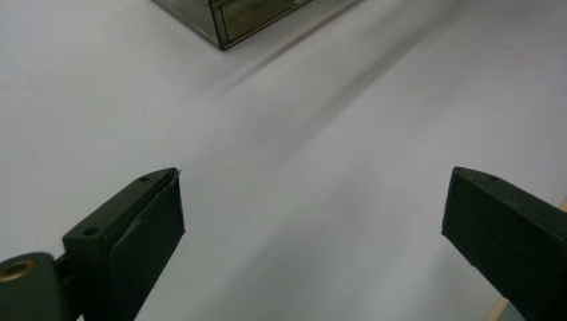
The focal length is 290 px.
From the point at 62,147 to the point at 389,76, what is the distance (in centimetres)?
22.4

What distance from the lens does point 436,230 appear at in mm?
148

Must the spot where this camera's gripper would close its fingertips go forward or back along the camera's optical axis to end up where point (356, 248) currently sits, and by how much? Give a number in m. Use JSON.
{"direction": "forward", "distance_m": 0.032}

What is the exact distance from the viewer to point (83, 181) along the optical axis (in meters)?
0.17

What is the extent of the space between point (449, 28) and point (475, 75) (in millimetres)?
53

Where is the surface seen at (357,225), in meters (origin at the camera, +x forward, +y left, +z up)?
(0.151, -0.039, -0.034)

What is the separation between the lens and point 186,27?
24.5 cm

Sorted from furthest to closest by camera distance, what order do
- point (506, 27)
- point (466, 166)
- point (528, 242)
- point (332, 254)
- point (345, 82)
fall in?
1. point (506, 27)
2. point (345, 82)
3. point (466, 166)
4. point (332, 254)
5. point (528, 242)

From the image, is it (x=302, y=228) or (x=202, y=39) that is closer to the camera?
(x=302, y=228)

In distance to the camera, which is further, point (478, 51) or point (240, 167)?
point (478, 51)

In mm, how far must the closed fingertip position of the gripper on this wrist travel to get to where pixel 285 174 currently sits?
55

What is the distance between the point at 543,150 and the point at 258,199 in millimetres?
170

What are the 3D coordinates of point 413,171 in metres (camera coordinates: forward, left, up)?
(0.166, -0.075, -0.006)

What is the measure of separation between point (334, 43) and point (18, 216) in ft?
0.77

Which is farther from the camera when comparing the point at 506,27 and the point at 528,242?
the point at 506,27

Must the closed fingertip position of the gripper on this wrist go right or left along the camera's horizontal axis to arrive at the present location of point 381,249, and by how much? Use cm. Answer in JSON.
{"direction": "right", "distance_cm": 3.9}

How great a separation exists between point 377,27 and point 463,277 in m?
0.19

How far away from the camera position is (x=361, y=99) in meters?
0.20

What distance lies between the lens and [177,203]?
0.09m

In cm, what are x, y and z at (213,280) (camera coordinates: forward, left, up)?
(14.0, 3.4, -5.8)

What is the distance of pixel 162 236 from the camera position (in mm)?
77

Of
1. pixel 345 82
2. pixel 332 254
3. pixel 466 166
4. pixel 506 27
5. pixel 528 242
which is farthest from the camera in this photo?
pixel 506 27

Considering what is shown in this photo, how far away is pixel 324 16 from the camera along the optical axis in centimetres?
24.5

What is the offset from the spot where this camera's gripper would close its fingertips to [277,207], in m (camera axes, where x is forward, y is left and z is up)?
(0.044, 0.013, -0.018)

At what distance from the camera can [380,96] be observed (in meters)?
0.20

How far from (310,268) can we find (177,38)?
208 millimetres

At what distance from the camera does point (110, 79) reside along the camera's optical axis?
0.709ft
